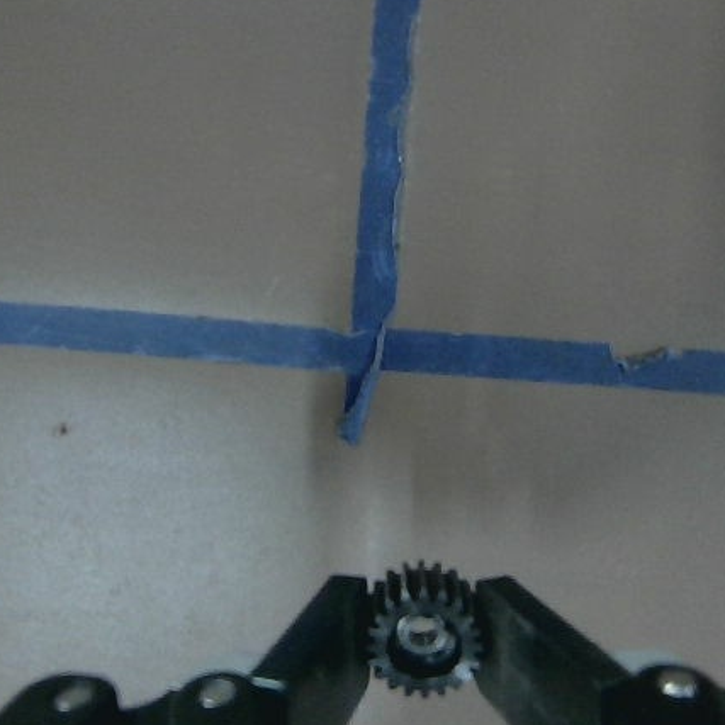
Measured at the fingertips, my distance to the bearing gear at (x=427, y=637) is 2.3 cm.
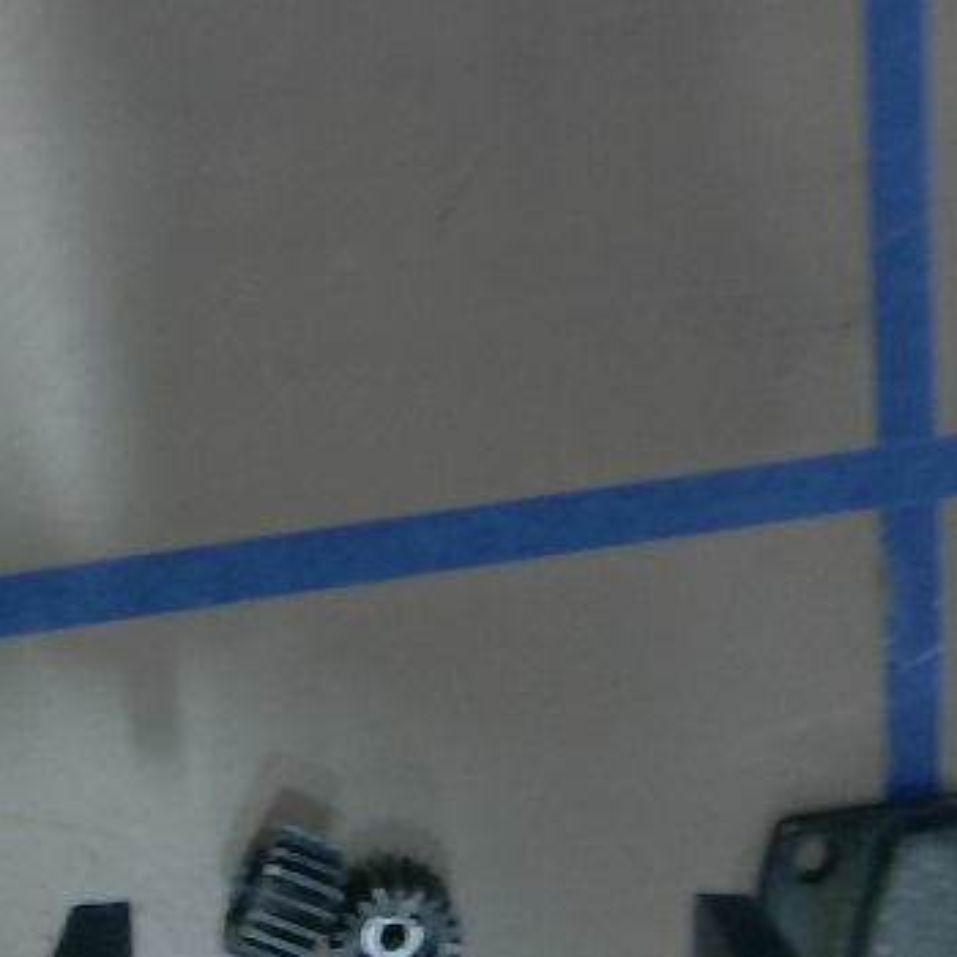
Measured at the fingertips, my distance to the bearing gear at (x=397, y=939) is 4.9 cm.
